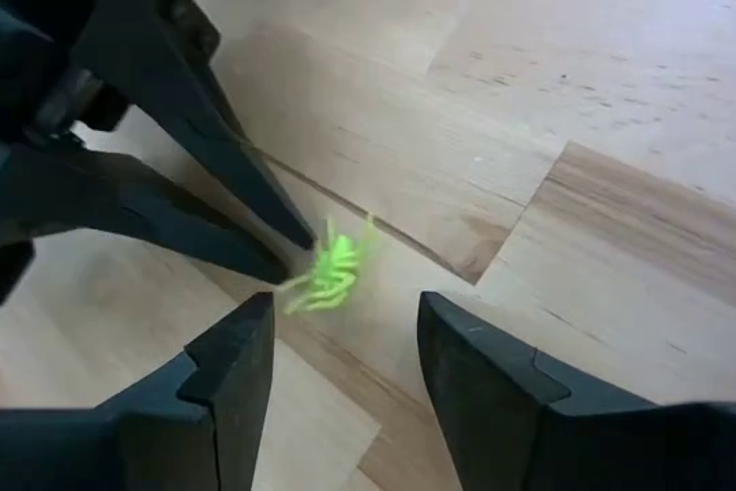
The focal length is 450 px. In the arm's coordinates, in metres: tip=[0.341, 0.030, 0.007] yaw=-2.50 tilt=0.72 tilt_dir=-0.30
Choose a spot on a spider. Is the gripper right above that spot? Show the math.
Spider: at (337, 266)
Where the gripper would land: (378, 321)
Gap right in the image ≈ -0.012 m
Gap up in the image ≈ 0.016 m
Image right, in the arm's axes = (cos(yaw), sin(yaw)) = (cos(-2.50), sin(-2.50)) = (-0.801, -0.598)
Image up, in the arm's axes = (-sin(yaw), cos(yaw)) = (0.598, -0.801)
Move = gap right × image right + gap up × image up = -0.012 × (-0.801, -0.598) + 0.016 × (0.598, -0.801) = (0.019, -0.006) m
New position = tip + move = (0.341, 0.030) + (0.019, -0.006) = (0.360, 0.024) m
Length of the move = √(0.019² + (-0.006)²) = 0.01992 m
Lined up (within 0.02 m)? 0.01992 < 0.02, so yes
